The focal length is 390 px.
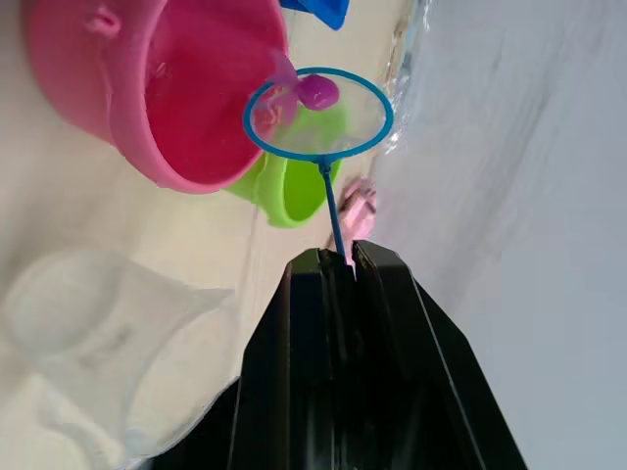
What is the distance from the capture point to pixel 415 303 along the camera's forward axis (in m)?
0.066

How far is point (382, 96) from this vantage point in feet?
0.703

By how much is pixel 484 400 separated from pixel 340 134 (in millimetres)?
161

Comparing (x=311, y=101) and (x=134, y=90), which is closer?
(x=134, y=90)

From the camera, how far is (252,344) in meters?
0.065

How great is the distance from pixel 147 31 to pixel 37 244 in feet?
0.542

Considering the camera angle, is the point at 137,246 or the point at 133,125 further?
the point at 137,246

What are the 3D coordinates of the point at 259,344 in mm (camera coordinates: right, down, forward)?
(-9, 19, 64)

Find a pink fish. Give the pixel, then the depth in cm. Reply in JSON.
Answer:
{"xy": [319, 91], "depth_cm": 20.9}

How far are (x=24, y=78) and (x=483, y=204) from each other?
2.377ft

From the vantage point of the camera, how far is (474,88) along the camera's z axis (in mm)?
700

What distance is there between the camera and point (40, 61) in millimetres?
186

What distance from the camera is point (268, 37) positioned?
0.734 feet

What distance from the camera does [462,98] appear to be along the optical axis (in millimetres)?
712

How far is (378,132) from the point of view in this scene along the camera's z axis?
201 millimetres

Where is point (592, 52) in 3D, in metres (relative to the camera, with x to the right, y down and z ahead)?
(0.447, -0.288, 0.607)

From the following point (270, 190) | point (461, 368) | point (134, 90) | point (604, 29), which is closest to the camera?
point (461, 368)

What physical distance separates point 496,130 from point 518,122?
0.038 meters
